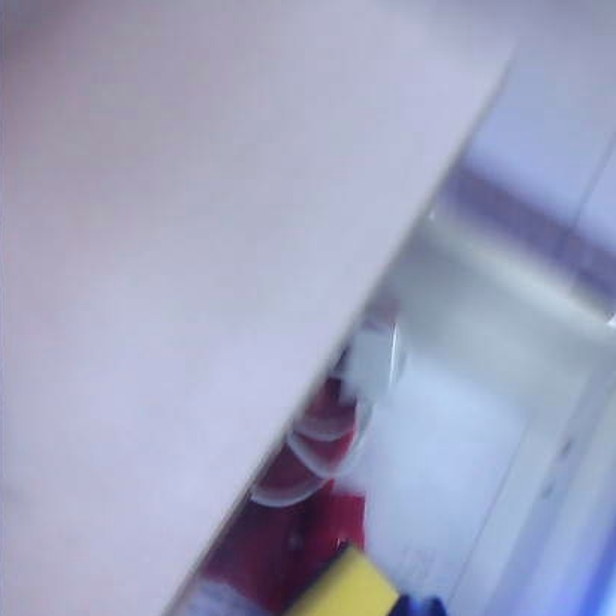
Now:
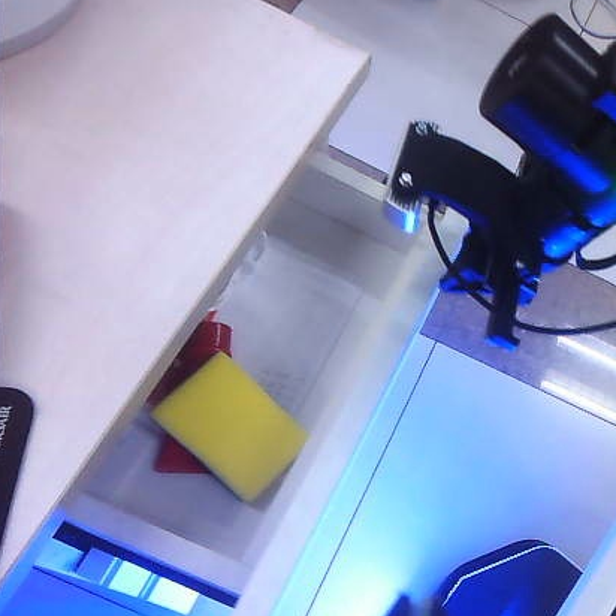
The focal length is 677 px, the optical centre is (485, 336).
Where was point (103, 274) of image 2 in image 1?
[92, 454]
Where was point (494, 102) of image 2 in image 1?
moved
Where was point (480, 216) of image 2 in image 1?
moved
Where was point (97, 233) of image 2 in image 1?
[87, 381]
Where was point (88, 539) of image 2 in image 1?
out of view
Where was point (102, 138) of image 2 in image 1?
[104, 215]
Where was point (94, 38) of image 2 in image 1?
[102, 45]
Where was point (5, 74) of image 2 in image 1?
out of view
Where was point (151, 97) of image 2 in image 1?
[183, 147]
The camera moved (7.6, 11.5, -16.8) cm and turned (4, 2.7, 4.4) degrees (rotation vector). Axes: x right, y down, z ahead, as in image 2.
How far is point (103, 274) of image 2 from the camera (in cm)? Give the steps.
Match in image 1: (92, 454)
Lens distortion: small
Corrected for the turn = (92, 454) rotated by (-4, -2.7, -4.4) degrees = (54, 540)
Shift in y = 540 - 274 = 266 px
Pixels from centre = 540 - 336 = 204 px
Depth = (focal length × move down - pixels from centre × move ahead) / shift = (677 × 11.5 - 204 × (-16.8)) / 266 = (7785.5 - (-3427.2)) / 266 = 11212.7 / 266 = 42.2 cm
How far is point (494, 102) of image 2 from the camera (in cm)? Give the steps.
Match in image 1: it moved, so can't triangulate
Depth by eye ≈ 34.5 cm
